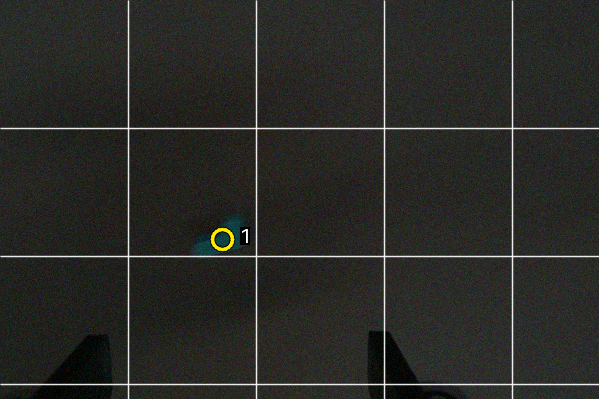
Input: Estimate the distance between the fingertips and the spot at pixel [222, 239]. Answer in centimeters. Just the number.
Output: 5.9
